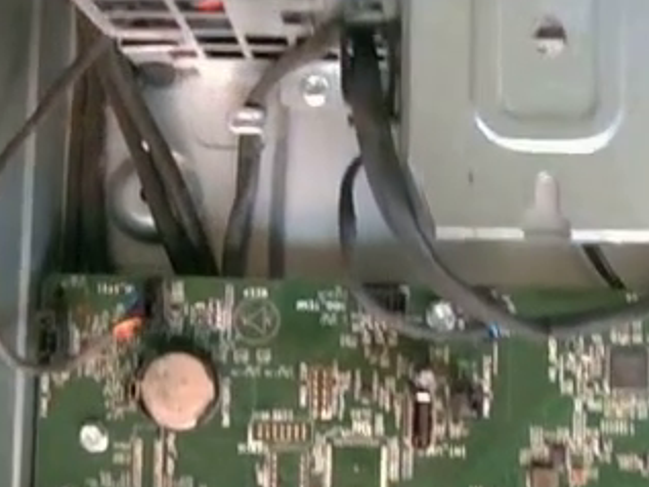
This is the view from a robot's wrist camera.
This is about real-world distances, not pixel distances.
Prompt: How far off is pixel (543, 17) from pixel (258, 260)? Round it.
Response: Going straight from pixel (258, 260) to pixel (543, 17) covers 12 centimeters.

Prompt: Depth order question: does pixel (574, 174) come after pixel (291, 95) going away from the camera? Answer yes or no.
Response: no

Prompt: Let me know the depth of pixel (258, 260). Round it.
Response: The camera sees pixel (258, 260) at a depth of 24 centimeters.

